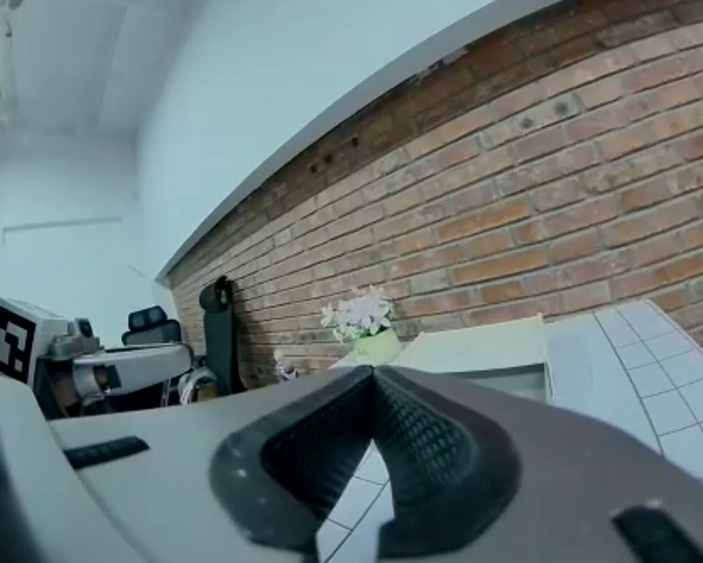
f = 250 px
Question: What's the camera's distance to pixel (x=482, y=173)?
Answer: 52.2 centimetres.

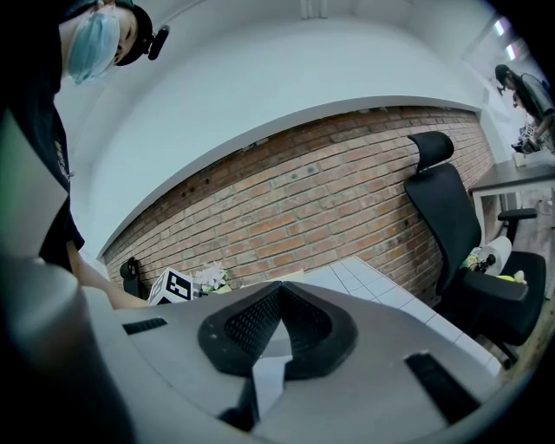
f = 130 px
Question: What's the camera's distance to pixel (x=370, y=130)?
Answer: 54.7 centimetres.

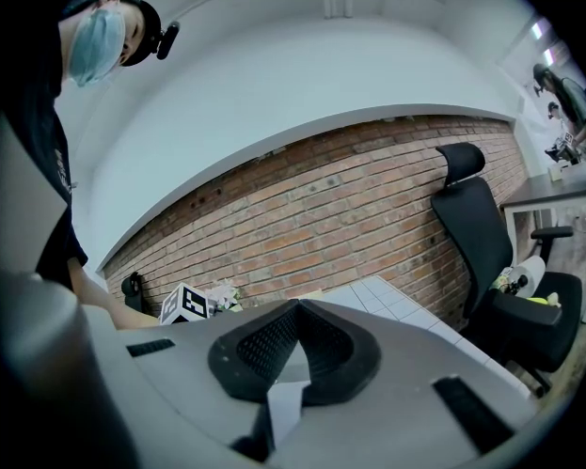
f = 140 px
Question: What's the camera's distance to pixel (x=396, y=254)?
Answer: 54.9 centimetres.

